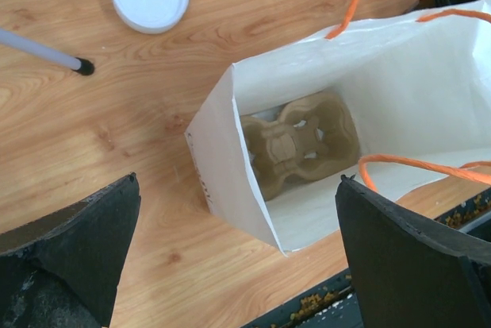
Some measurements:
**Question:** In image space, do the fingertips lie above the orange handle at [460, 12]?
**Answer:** Nope.

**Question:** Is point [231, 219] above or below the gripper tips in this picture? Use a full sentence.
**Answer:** In the picture, point [231, 219] is below the gripper tips.

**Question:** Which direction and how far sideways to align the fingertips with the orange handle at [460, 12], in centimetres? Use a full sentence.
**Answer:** To be in line with the orange handle at [460, 12], the fingertips should slide 15.2 cm to the right.

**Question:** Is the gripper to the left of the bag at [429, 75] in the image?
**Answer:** Yep.

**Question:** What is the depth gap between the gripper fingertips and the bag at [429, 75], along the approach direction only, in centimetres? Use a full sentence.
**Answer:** Ignoring sideways offset, the bag at [429, 75] is ahead of the fingertips along the tool axis by 15.1 cm.

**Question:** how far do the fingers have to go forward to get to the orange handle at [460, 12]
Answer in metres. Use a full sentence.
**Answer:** Along where the gripper points, the separation between its tips and the orange handle at [460, 12] is 0.137 m.

